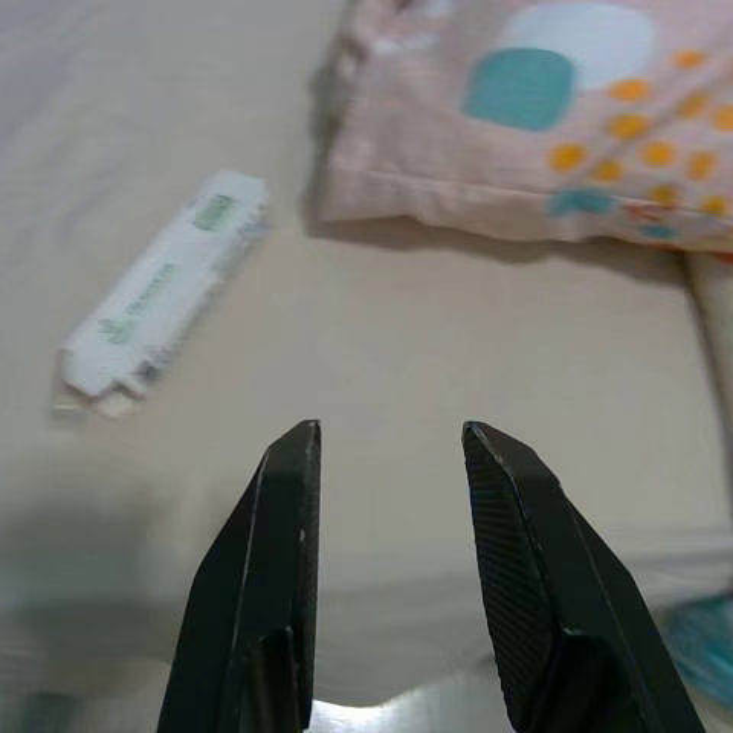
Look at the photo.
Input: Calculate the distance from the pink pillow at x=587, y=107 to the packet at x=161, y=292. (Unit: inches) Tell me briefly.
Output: Going straight from the pink pillow at x=587, y=107 to the packet at x=161, y=292 covers 9.4 in.
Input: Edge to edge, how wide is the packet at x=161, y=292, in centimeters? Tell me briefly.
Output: The real width of the packet at x=161, y=292 is roughly 4.6 cm.
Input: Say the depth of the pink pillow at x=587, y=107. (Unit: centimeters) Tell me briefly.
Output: Relative to the camera, the pink pillow at x=587, y=107 sits at a depth of 30.9 cm.
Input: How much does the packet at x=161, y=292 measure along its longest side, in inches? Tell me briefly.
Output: The overall length of the packet at x=161, y=292 works out to 6.6 in.
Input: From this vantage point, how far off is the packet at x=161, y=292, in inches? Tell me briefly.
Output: The range from the camera to the packet at x=161, y=292 is 12.9 in.
